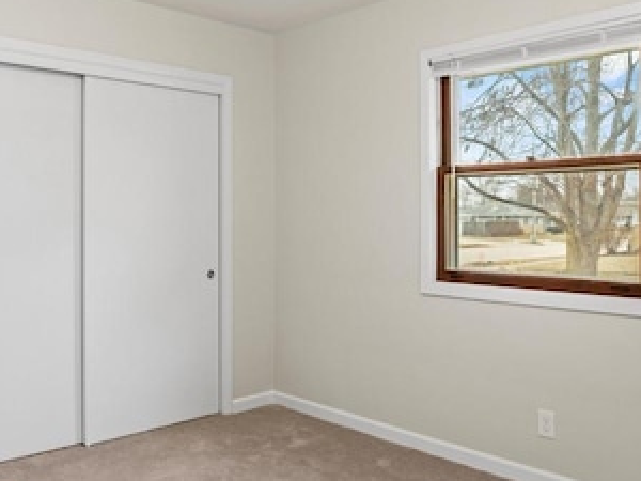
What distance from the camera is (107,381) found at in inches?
145

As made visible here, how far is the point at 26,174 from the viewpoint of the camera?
331 centimetres

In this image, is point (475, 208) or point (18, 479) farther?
point (475, 208)

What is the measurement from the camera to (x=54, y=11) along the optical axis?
3315 millimetres

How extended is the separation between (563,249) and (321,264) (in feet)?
4.59

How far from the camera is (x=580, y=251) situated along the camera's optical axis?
10.8ft

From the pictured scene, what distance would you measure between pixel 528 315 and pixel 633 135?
885 mm

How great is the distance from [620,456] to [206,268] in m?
2.30

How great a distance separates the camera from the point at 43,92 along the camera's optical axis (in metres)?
3.35

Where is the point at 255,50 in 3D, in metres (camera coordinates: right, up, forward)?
(-0.42, 1.21, 4.37)

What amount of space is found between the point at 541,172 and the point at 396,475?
1.56m

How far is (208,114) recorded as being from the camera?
413 centimetres

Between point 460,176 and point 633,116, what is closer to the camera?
point 633,116

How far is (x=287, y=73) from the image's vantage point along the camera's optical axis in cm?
440

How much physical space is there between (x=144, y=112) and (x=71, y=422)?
1.73 meters

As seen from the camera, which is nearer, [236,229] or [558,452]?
[558,452]

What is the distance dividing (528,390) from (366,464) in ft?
2.76

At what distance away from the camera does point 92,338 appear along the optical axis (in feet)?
11.9

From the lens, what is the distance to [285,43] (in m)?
4.41

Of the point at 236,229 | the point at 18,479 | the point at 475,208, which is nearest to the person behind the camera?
the point at 18,479

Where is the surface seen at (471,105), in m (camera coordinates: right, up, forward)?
(0.74, 0.68, 3.64)

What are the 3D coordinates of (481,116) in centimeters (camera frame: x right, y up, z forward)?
(78, 62, 361)

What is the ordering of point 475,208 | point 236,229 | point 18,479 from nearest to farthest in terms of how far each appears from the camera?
1. point 18,479
2. point 475,208
3. point 236,229
